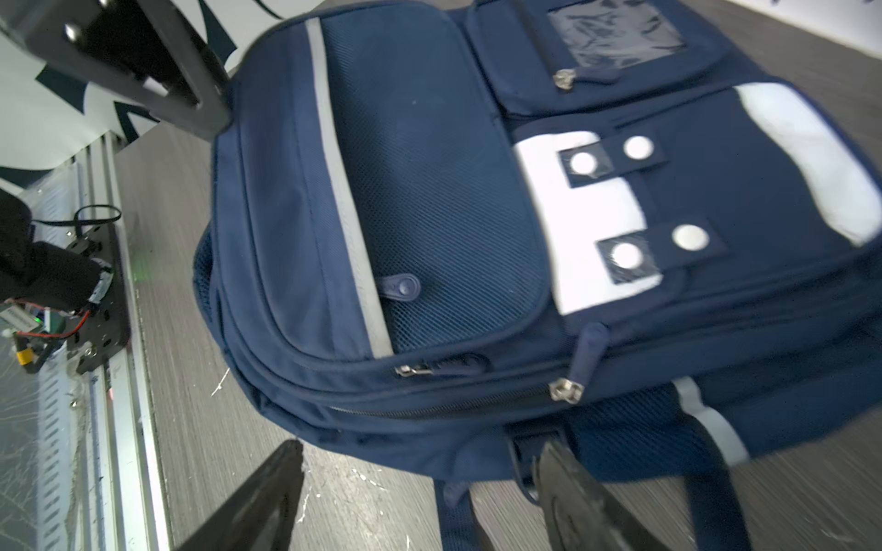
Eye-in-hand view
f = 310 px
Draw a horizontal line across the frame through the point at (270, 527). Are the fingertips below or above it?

Above.

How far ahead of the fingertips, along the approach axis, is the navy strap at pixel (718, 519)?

3.7 centimeters.

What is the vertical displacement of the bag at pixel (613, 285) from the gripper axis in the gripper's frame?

Up by 1.3 centimeters.

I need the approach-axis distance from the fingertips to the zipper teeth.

5.1 centimeters.

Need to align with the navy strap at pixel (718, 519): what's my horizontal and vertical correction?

Right by 17.3 centimeters / down by 11.1 centimeters.

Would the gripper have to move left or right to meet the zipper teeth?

Right.

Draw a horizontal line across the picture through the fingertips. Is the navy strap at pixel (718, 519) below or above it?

Below.

